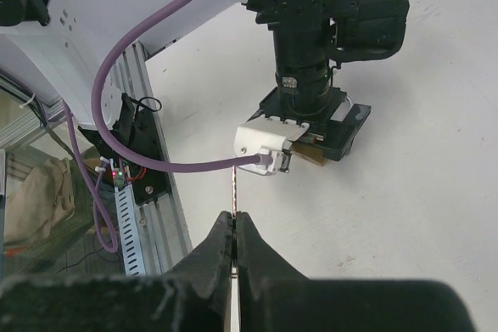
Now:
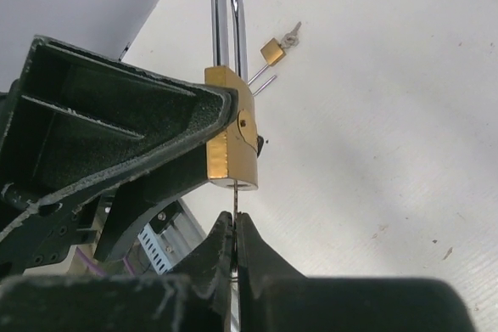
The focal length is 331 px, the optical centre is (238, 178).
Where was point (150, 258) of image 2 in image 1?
[120, 225]
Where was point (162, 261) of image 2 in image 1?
[131, 232]
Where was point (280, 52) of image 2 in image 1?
hidden
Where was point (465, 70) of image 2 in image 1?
[456, 152]
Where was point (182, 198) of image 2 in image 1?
[174, 176]
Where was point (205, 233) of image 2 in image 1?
[185, 217]
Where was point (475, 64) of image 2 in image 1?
[465, 150]
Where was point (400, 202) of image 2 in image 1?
[372, 241]
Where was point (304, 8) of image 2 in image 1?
hidden
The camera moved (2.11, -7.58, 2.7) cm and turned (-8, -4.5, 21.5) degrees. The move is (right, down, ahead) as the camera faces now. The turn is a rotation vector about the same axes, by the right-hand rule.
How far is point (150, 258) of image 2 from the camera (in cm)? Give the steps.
In image 1: (120, 225)
Lens distortion: small
Without the rotation = (120, 225) rotated by (8, 4.5, -21.5) degrees = (166, 213)
Shift in y = 213 - 258 = -45 px
Pixels from centre = 213 - 178 = 35 px
Depth = (focal length * move down - pixels from centre * move ahead) / shift = (331 * (-7.58) - 35 * 2.7) / (-45) = (-2508.98 - 94.5) / (-45) = -2603.48 / (-45) = 57.9 cm
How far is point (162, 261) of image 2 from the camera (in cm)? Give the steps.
In image 1: (131, 232)
Lens distortion: small
Without the rotation = (131, 232) rotated by (8, 4.5, -21.5) degrees = (178, 215)
Shift in y = 215 - 261 = -46 px
Pixels from centre = 215 - 178 = 37 px
Depth = (focal length * move down - pixels from centre * move ahead) / shift = (331 * (-7.58) - 37 * 2.7) / (-46) = (-2508.98 - 99.9) / (-46) = -2608.88 / (-46) = 56.7 cm
